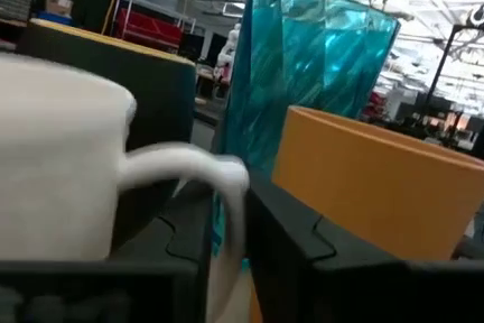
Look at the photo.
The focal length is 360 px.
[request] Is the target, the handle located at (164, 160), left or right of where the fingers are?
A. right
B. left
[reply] B. left
